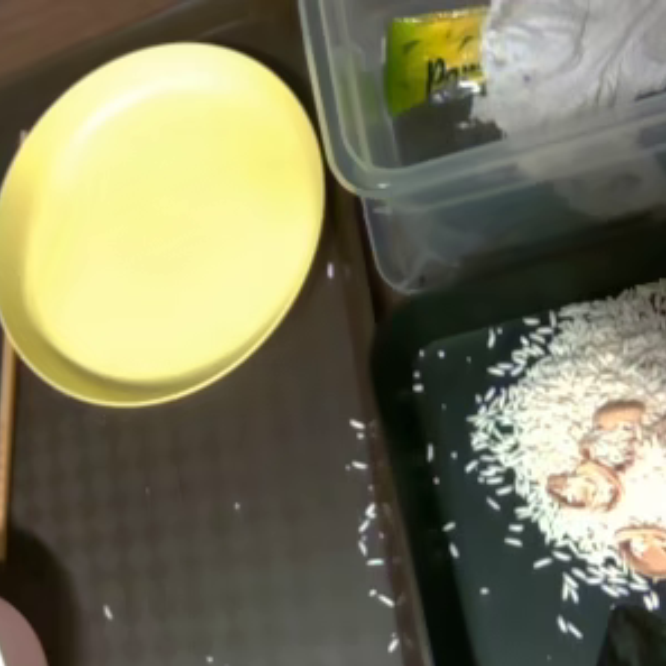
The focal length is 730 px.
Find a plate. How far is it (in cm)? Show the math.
Location: (155, 223)
Edge pixels: (72, 394), (241, 55)
Span in pixels = sqrt((241 - 72)**2 + (394 - 55)**2) = 379 px
True span ~ 18.6 cm
Depth = focal length * true span / span in pixels = 730 * 18.6 / 379 = 35.8 cm
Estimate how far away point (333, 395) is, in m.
0.327
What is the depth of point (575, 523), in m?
0.282
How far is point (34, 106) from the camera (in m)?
0.417
